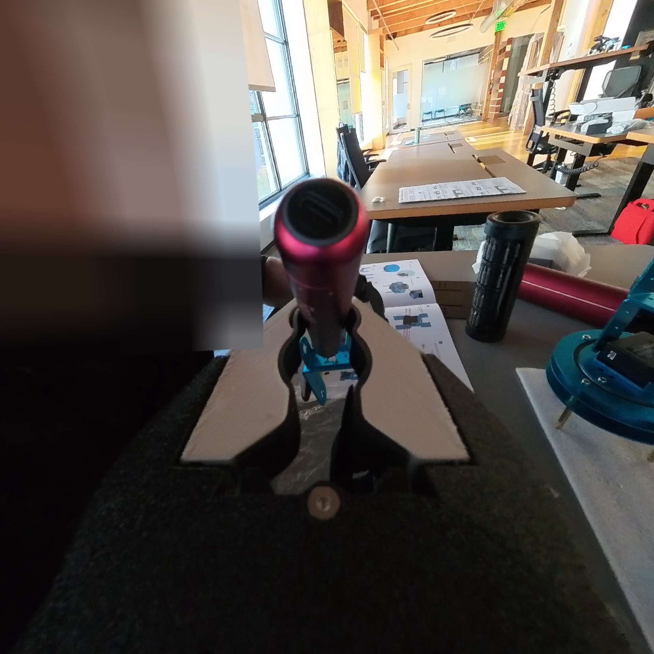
please estimate depth for the red screwdriver @ (320, 279)
Reply in plain English.
=> Roughly 73 millimetres from the viewpoint.
Hey, which is nearer the camera, the surface at (544, 212) or the surface at (559, 477)? Reply in plain English.
=> The surface at (559, 477) is closer.
What is the distance between the surface at (276, 293) and the red screwdriver @ (320, 279), measured point to point? Reply in plain English.
=> Close to 483 millimetres.
Depth estimate for the surface at (276, 293), please. Reply in plain English.
=> About 543 millimetres from the camera.
please estimate depth for the surface at (653, 195)
Reply in plain English.
=> Its depth is about 2732 millimetres.
Please estimate how far the surface at (559, 477) lies from the surface at (508, 241). Reply in plain English.
=> Estimated: 259 millimetres.
From where the camera is, is the surface at (508, 241) the more distant one compared to the surface at (356, 263)? Write 1 for yes and 0 for no.
=> 1
Between the surface at (348, 105) and the surface at (544, 212), how far is it? Reply in plain English.
=> I'd say 3668 millimetres.
